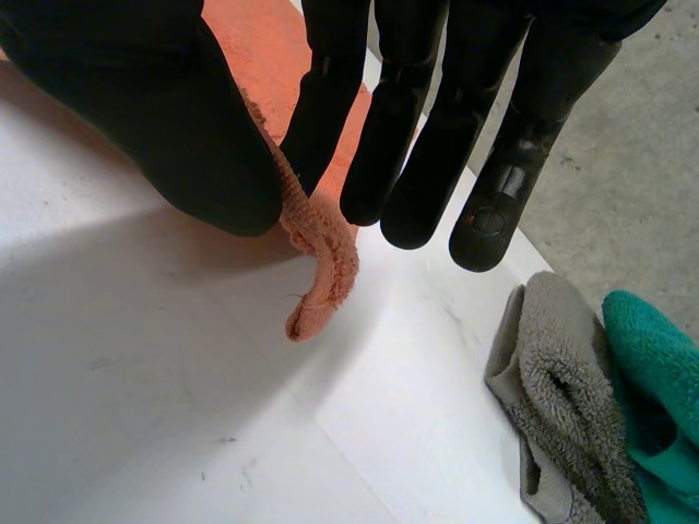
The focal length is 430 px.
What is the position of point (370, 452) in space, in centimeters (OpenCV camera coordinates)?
(1.0, 7.9, 17.4)

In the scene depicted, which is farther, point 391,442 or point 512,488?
point 512,488

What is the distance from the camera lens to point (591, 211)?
1.934 feet

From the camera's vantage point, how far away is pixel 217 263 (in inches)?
6.96

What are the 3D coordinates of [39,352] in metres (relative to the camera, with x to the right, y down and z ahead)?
(-0.082, 0.025, 0.115)

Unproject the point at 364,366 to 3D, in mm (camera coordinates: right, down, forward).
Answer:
(9, 51, 203)

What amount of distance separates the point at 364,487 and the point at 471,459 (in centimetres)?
8.1

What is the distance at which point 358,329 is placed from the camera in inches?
8.54

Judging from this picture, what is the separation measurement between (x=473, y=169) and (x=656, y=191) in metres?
0.234

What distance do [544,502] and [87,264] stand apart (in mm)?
237

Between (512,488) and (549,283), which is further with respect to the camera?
(549,283)

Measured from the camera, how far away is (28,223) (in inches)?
5.26

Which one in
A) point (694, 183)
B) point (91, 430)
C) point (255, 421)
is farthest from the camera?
point (694, 183)

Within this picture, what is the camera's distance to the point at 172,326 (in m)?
0.146

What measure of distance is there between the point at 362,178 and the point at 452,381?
0.159 metres

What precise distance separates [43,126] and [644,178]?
0.638 m

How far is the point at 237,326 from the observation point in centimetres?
16.5

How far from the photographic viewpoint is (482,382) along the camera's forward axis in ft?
0.891

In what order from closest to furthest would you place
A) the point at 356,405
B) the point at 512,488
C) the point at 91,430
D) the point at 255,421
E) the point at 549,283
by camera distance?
the point at 91,430 → the point at 255,421 → the point at 356,405 → the point at 512,488 → the point at 549,283

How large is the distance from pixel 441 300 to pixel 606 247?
423mm

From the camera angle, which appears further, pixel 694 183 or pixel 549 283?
pixel 694 183

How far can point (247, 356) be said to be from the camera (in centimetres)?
16.0

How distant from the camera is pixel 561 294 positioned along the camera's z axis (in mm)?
341
